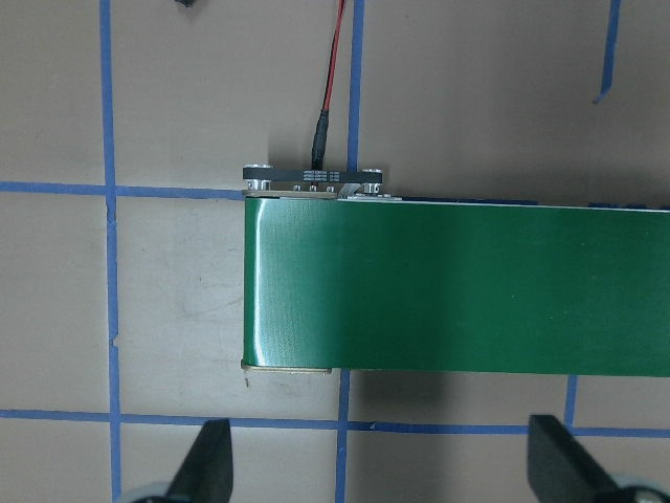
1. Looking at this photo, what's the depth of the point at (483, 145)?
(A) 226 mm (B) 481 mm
(B)
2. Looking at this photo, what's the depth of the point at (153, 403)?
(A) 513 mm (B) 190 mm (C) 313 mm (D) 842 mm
(A)
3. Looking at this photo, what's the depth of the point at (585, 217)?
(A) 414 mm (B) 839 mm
(A)
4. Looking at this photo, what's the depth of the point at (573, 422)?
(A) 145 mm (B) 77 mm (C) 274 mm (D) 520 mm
(D)
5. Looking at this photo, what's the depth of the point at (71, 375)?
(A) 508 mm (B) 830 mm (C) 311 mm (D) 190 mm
(A)
